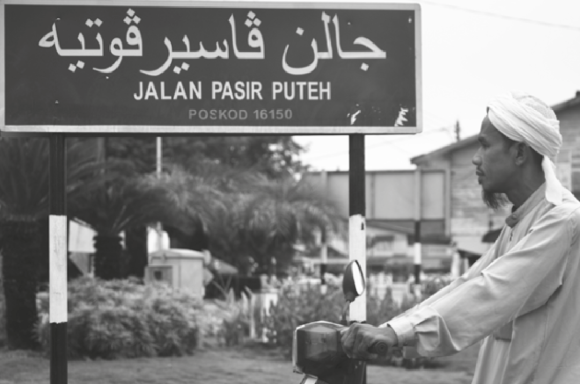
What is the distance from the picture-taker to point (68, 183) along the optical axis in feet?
47.0

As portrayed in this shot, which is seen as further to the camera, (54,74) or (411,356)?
(54,74)

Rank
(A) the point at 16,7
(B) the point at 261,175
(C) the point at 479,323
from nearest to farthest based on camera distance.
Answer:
(C) the point at 479,323, (A) the point at 16,7, (B) the point at 261,175

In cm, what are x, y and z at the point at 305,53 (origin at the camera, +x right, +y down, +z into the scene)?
(9, -76, 536)

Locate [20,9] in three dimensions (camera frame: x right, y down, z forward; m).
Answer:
(-1.45, -0.98, 5.28)

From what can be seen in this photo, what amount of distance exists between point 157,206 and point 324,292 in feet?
12.2

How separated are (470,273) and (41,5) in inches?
130

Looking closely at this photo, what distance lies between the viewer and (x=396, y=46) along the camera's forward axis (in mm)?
5435

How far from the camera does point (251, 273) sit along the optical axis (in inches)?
1441

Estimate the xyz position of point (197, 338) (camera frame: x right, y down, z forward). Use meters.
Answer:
(-1.29, 2.03, 13.53)

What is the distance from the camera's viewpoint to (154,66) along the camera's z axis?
5.34m

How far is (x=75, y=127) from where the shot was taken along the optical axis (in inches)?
208

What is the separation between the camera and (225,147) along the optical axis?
57.2 metres

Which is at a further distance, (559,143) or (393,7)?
(393,7)

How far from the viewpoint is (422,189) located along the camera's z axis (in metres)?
20.6

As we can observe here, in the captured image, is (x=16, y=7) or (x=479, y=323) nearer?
(x=479, y=323)

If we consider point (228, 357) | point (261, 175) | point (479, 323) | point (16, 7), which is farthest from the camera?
point (261, 175)

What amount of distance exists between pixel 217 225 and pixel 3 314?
830 inches

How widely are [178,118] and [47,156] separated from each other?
8897 millimetres

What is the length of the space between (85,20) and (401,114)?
5.89 feet

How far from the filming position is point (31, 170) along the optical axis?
13.3 metres

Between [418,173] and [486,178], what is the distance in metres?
18.2

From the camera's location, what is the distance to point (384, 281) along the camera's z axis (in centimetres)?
4191
